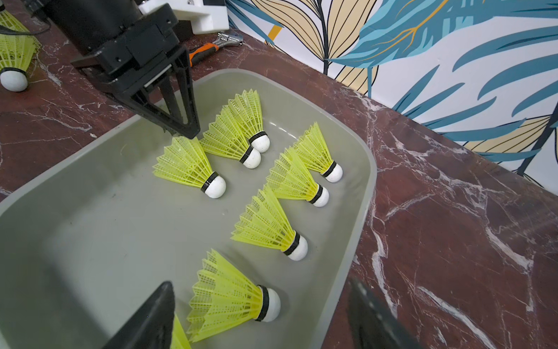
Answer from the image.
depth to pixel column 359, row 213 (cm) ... 26.2
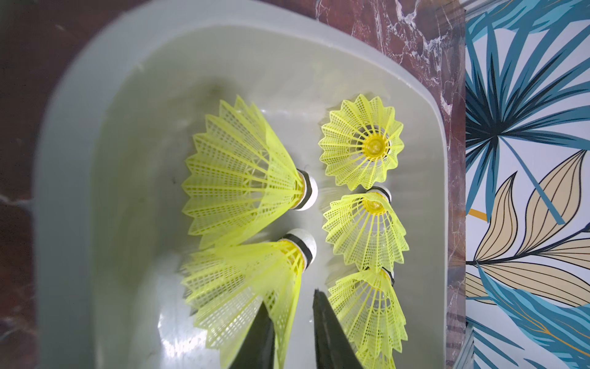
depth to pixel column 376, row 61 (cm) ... 11.8
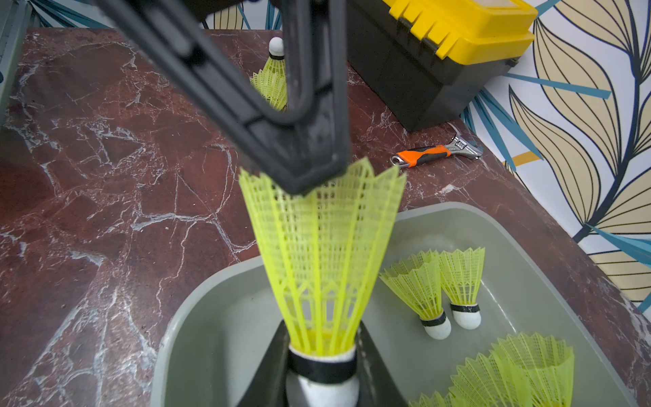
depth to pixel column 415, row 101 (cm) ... 38.4
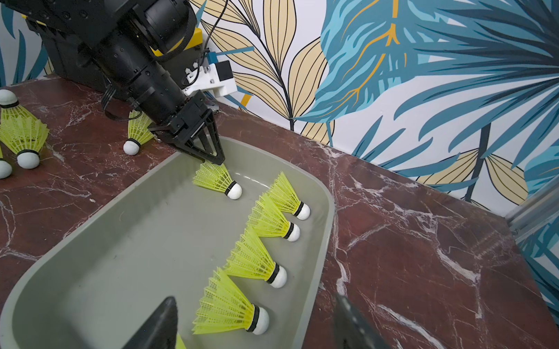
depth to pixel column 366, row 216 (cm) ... 45.3
